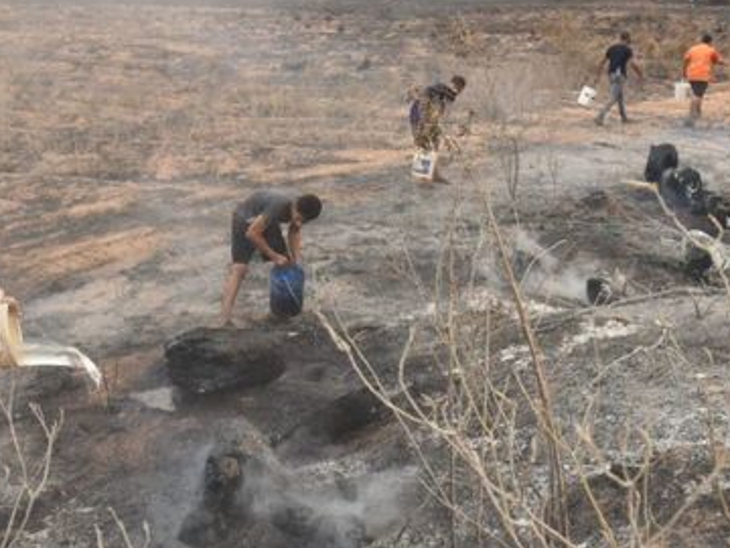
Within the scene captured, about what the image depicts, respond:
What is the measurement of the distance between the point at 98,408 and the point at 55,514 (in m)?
1.10

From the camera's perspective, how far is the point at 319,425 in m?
4.95

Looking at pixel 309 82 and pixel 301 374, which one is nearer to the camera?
pixel 301 374

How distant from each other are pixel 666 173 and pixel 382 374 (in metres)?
4.53

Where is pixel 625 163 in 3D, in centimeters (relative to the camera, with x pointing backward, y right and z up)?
(-1090, 325, 138)

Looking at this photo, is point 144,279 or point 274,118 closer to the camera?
point 144,279

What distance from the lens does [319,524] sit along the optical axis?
3.93 m

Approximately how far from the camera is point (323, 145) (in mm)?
12599

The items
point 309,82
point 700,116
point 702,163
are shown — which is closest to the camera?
point 702,163

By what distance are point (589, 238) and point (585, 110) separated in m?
8.08

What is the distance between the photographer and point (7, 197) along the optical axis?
10041 millimetres

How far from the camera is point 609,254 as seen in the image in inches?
287

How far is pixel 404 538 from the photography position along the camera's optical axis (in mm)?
3823

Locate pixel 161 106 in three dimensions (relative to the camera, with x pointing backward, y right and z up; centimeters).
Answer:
(-1534, -343, 283)

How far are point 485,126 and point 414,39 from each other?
37.0 feet

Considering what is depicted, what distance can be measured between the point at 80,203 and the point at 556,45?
45.0ft

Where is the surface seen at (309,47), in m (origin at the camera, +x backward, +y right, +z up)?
(-22.60, -1.39, 5.70)

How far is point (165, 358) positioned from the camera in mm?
5792

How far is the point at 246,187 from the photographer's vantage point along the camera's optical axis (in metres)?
10.2

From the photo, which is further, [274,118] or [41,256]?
[274,118]

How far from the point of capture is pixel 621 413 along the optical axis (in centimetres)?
446

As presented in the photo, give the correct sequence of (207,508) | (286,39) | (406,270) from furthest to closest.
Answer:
(286,39) > (406,270) > (207,508)

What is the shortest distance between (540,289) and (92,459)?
363cm
